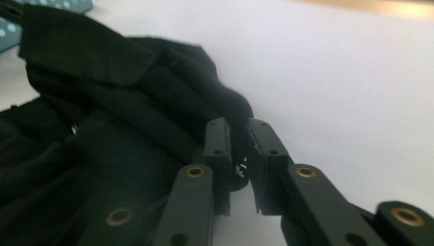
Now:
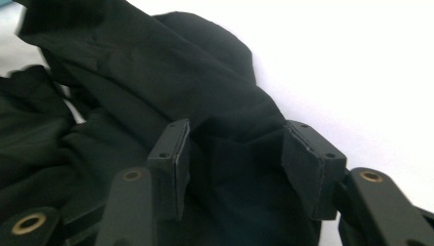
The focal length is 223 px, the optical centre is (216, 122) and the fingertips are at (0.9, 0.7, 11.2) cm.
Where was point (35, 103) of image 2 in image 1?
[42, 132]
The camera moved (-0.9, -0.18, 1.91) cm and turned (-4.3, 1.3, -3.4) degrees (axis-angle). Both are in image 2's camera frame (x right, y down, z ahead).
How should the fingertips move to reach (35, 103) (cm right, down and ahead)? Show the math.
In image 1: (42, 132)
Lens distortion: small
With the camera's turn undone = (42, 132) rotated by (4.3, -1.3, 3.4) degrees = (34, 105)
Disparity in y = 105 - 103 = 2 px, too small to triangulate
Depth by eye ~ 19.1 cm
Right of the camera ~ -15.7 cm
Down from the camera ~ -1.7 cm
From the fingertips = (right, down, depth) - fingertips = (-15.7, -1.7, 19.1) - (0.9, 0.7, 11.2) = (-16.6, -2.4, 7.9) cm
Would the fingertips close on that exact spot? no
